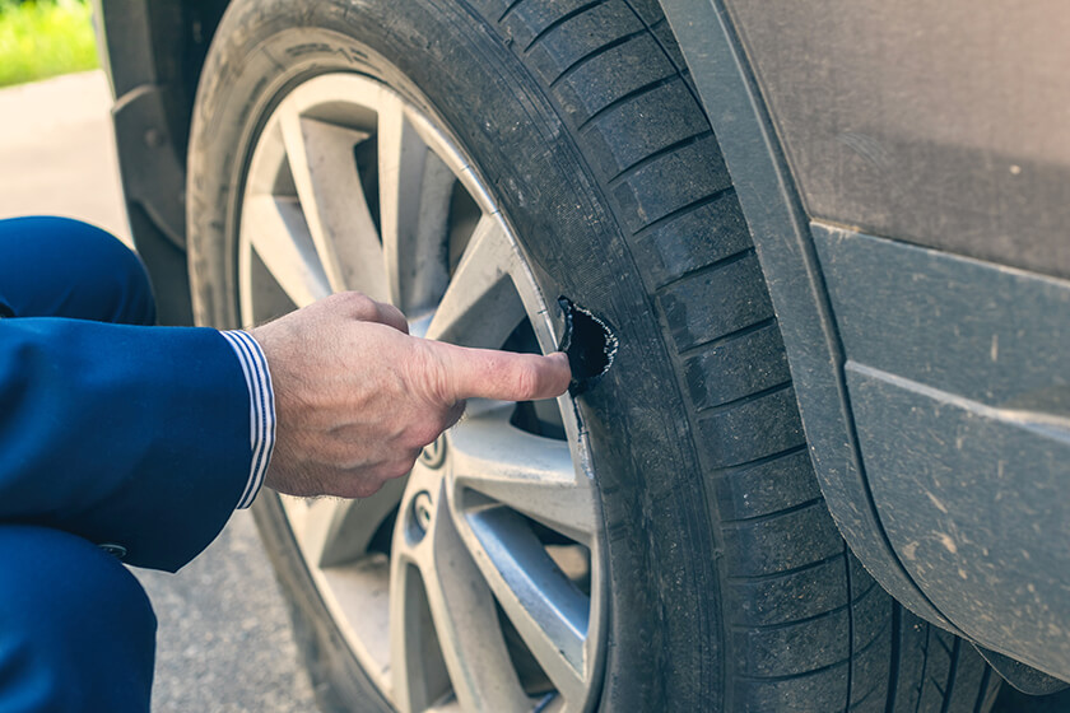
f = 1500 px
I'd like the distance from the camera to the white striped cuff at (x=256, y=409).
Estimated at 83.0 cm.

